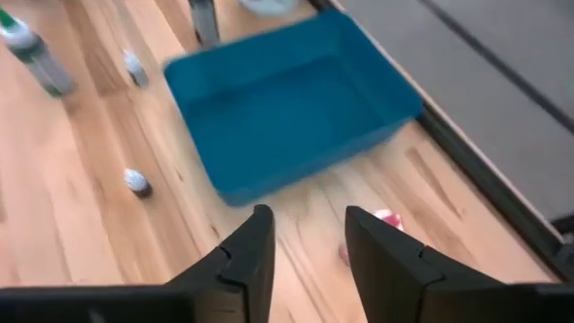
How far into the scene is the spot at (x=16, y=104), counting from the camera?
Its depth is about 399 mm.
How far into the scene is the spot at (x=113, y=258), counting from the camera?
Depth: 321 mm.
How much distance separates the camera from the spot at (x=406, y=47)?
Approximately 1765 mm.
How far does the spot at (x=133, y=188) lie from the point of view of this shot?
330 mm from the camera.
How far off is the spot at (x=224, y=276) from whoever took this picture?
It's roughly 60 mm from the lens.
what's the real distance the spot at (x=553, y=96) to the spot at (x=406, y=47)
Somewhere around 792 mm.
